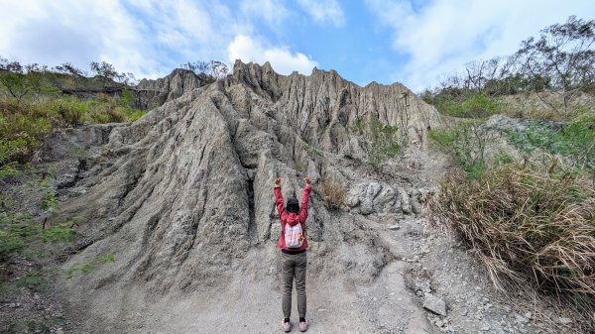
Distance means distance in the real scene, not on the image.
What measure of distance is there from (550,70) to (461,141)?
15896mm

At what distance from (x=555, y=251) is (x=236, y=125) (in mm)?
7990

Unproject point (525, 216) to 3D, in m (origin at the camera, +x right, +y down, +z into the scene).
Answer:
(3.87, 0.84, 4.60)

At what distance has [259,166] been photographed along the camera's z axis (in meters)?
7.73

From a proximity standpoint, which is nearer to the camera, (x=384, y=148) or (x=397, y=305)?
(x=397, y=305)

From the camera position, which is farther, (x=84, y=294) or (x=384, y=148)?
(x=384, y=148)

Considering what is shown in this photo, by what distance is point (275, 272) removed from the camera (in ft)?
18.6

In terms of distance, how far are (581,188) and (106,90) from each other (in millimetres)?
35443

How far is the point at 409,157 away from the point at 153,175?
520 inches

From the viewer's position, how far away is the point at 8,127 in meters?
7.89

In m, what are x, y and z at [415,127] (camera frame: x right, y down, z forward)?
(8.03, -2.71, 18.47)

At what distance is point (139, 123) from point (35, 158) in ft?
10.1

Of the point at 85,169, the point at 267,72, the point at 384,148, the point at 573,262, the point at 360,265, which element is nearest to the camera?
the point at 573,262

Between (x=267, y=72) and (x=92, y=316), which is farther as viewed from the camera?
(x=267, y=72)

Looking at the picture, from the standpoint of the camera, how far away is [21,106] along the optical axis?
9.95 m

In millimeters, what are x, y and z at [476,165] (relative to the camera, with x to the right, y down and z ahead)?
(6087, -67, 9195)

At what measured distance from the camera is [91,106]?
14.3 meters

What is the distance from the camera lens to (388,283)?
537 cm

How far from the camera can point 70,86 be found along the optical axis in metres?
26.3

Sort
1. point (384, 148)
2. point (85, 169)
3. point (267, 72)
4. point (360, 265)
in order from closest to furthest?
point (360, 265) → point (85, 169) → point (384, 148) → point (267, 72)

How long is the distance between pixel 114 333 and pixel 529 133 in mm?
10478

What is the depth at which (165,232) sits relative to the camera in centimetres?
616

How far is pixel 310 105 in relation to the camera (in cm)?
2023
